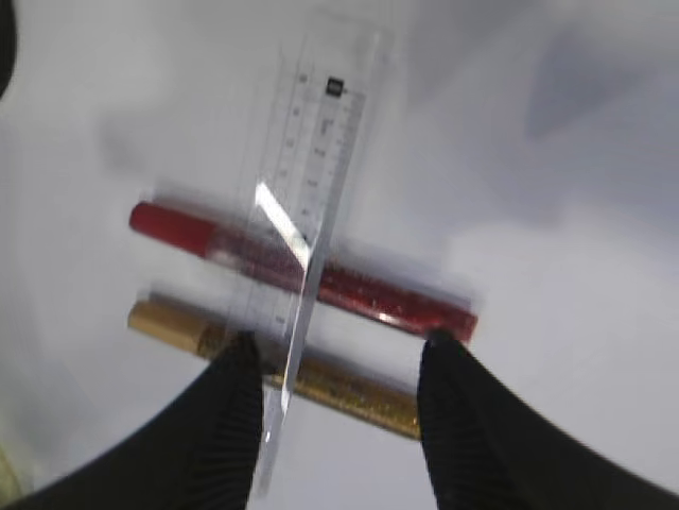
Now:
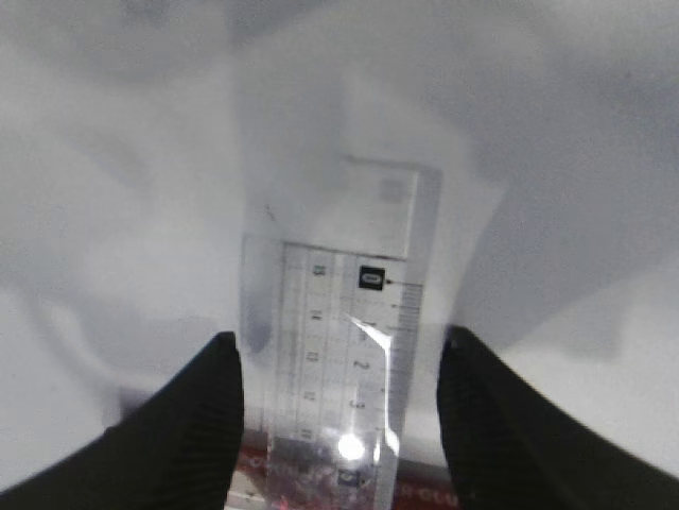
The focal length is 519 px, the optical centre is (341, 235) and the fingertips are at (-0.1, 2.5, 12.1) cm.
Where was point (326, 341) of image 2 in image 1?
[300, 130]
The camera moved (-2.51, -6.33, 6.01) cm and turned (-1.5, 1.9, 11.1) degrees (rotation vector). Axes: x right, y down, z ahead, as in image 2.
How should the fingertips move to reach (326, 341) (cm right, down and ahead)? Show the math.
Match in image 1: (300, 130)
Lens distortion: small
Without the rotation = (300, 130) rotated by (1.5, -1.9, -11.1) degrees = (261, 127)
Disparity in y = 127 - 341 = -214 px
Pixels from centre = 127 - 235 = -108 px
Depth = (focal length × move down - pixels from centre × move ahead) / disparity = (519 × (-6.33) - (-108) × 6.01) / (-214) = (-3285.27 - (-649.08)) / (-214) = -2636.19 / (-214) = 12.3 cm
Right of the camera = (x - centre x) × depth / focal length = (326 - 341) × 12.3 / 519 = -0.4 cm
Down from the camera = (y - centre y) × depth / focal length = (341 - 235) × 12.3 / 519 = 2.5 cm
Offset = (right, down, depth) - fingertips = (-0.4, 2.5, 12.3) - (-0.1, 2.5, 12.1) = (-0.3, 0.0, 0.2) cm
If I closed now, would that point be between the fingertips? yes
